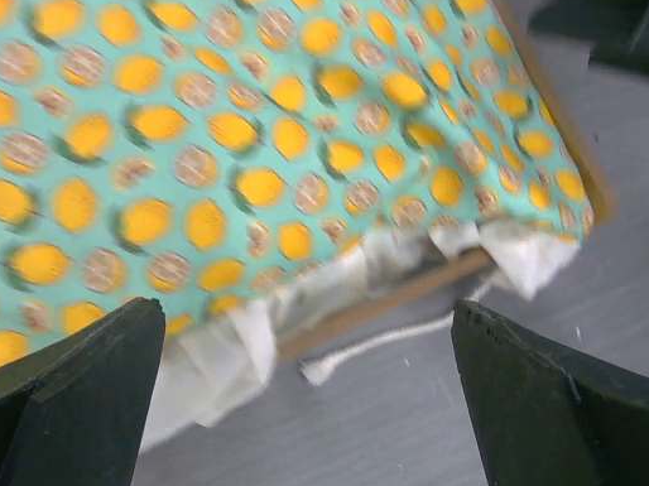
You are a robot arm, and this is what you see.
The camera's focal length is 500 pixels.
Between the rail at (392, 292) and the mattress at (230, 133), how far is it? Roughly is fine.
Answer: 0.15 m
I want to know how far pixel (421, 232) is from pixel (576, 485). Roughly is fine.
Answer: 0.25 m
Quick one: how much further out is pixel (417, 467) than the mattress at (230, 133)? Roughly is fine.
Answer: 0.13 m
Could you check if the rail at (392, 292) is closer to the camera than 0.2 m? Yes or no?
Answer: no
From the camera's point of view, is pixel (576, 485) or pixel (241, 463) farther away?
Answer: pixel (241, 463)
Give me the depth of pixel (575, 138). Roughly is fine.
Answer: 0.34 m
